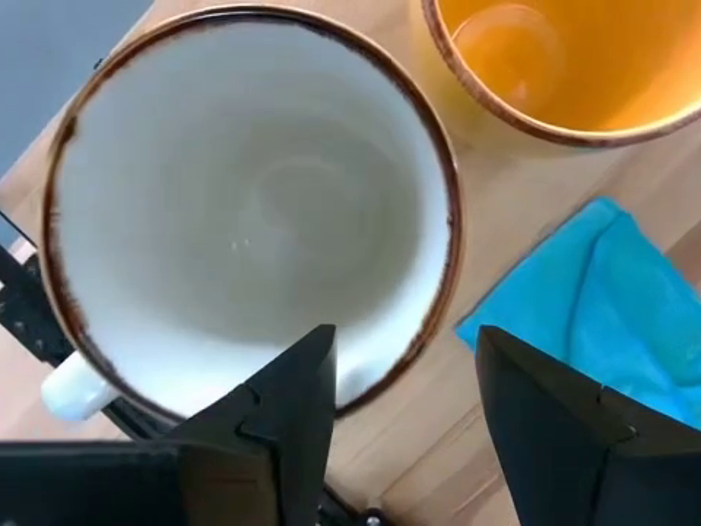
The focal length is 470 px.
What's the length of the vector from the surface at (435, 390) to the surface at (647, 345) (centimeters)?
~17.1 cm.
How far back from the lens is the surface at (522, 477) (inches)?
~3.2 in.
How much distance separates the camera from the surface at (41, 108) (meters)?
~1.232 m.
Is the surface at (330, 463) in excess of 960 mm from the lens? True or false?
False.
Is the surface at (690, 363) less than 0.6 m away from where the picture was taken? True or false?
True.
